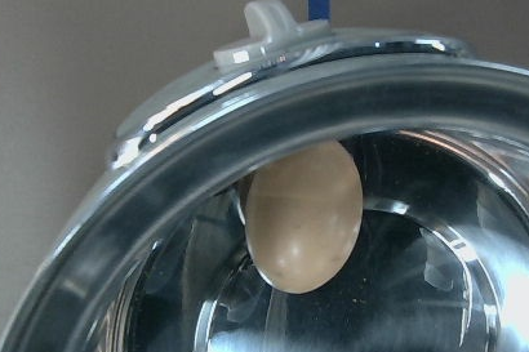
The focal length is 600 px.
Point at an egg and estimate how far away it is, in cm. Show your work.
Position in the image: (303, 199)
Opposite edges: (246, 243), (362, 199)
Apparent span = sqrt((362 - 246)^2 + (243 - 199)^2) = 124 px
Real span ≈ 4.7 cm
Distance = focal length * real span / apparent span = 600 * 4.7 / 124 = 22.7 cm
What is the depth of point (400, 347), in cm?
28.0
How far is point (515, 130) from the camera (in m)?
0.17
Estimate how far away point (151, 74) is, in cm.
27.6
